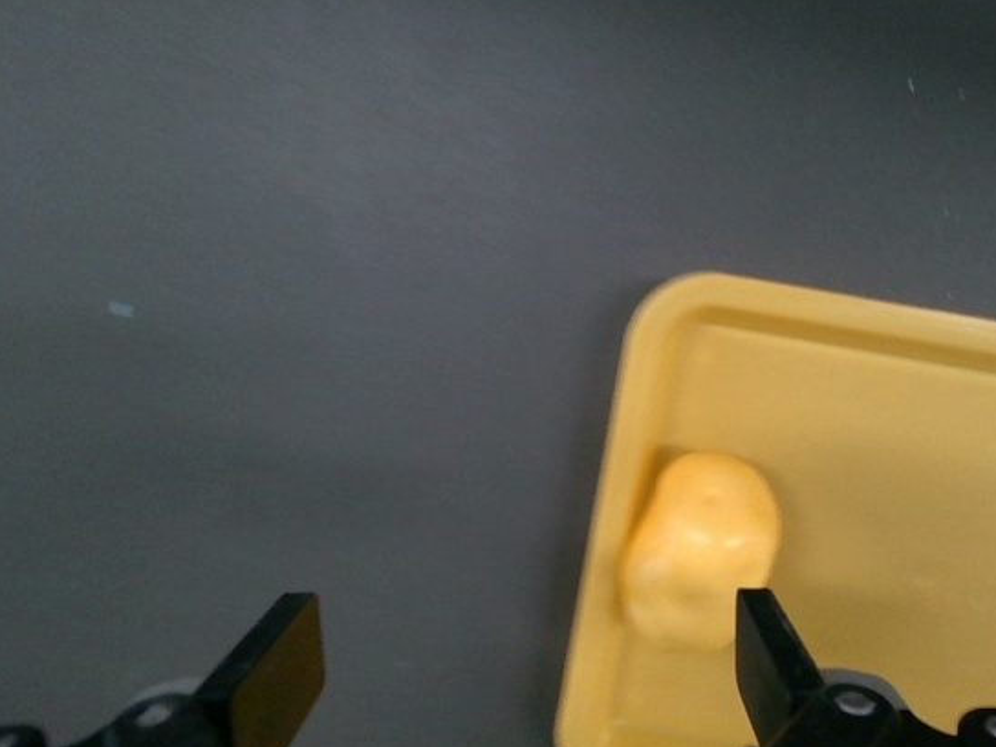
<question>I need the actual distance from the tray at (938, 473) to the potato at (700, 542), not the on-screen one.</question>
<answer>128 mm</answer>
